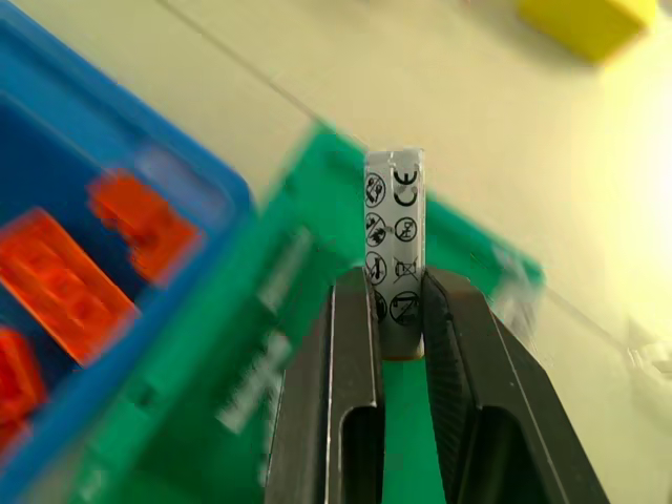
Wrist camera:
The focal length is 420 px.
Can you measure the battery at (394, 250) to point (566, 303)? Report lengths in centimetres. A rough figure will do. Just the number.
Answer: 23
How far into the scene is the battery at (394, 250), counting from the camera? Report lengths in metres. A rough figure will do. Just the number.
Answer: 0.09
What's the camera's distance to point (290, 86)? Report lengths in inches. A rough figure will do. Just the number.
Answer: 10
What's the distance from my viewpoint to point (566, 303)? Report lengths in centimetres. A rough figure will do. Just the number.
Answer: 27
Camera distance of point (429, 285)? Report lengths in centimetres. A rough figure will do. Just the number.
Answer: 8
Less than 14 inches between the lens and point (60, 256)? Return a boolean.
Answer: True
